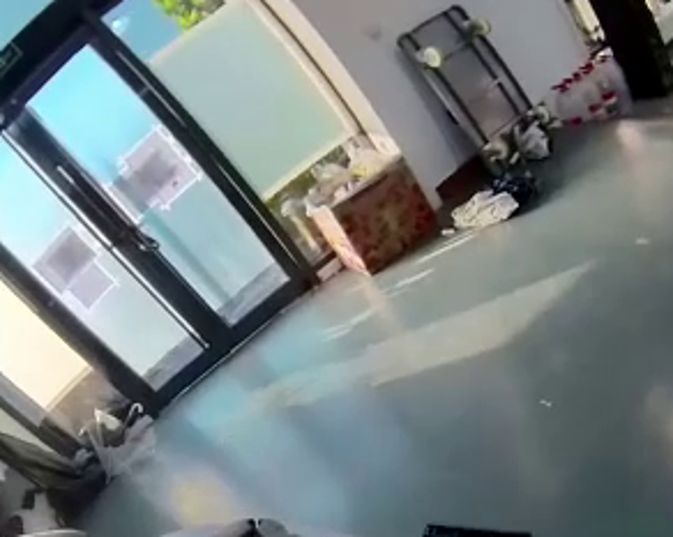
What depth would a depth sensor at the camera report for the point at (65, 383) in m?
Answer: The camera is 2.13 m from the point at (65, 383).
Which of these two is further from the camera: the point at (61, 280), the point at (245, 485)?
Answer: The point at (61, 280) is the more distant one.
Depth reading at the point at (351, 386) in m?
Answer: I'd estimate 1.48 m.
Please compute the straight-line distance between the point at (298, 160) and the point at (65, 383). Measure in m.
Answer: Around 2.52 m.
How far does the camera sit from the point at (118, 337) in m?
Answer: Around 2.22 m.
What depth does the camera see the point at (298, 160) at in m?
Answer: Depth: 2.57 m.
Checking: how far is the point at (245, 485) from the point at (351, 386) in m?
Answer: I get 0.63 m.
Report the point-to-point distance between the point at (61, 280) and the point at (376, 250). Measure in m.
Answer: It's about 2.19 m.
